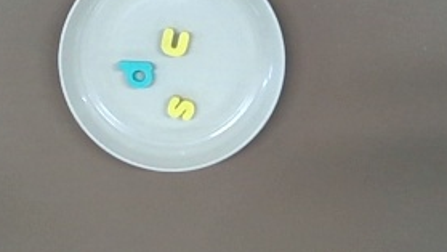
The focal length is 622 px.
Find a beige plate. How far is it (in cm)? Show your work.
Position in the image: (100, 116)
Endpoints: (58, 60), (286, 60)
Size in the image = 286 − 58 = 228 px
Real size ≈ 20.0 cm
Depth = focal length × real size / size in the image = 622 × 20.0 / 228 = 54.6 cm
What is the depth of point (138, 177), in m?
0.586
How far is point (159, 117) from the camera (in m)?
0.571
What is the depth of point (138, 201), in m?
0.589
